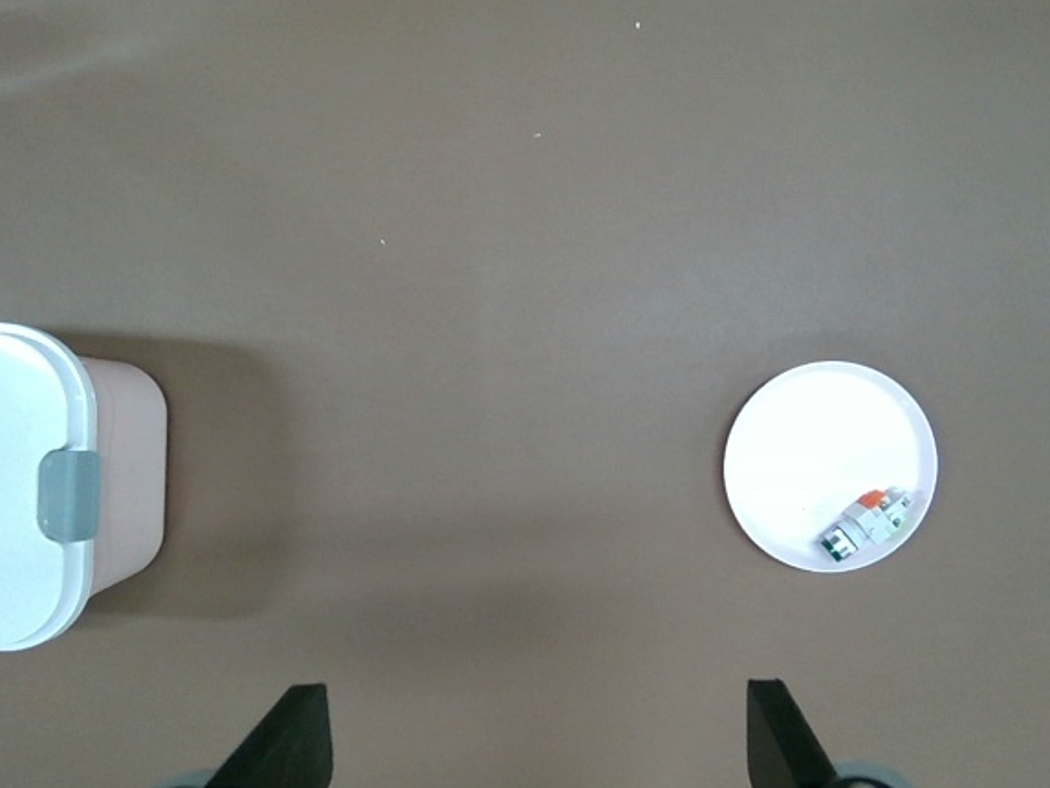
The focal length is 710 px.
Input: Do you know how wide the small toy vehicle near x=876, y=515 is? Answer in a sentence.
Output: Edge to edge, the small toy vehicle near x=876, y=515 spans 41 mm.
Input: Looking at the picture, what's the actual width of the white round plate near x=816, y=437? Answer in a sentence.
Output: From the image, the width of the white round plate near x=816, y=437 is estimated at 184 mm.
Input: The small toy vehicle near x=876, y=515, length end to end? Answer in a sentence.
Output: Judging from the image, the small toy vehicle near x=876, y=515 is about 87 mm long.
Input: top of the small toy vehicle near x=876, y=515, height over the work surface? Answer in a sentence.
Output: Measured up from the work surface, the highest point of the small toy vehicle near x=876, y=515 is at 38 mm.
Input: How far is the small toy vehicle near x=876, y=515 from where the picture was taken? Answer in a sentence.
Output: The small toy vehicle near x=876, y=515 is at a depth of 598 mm.
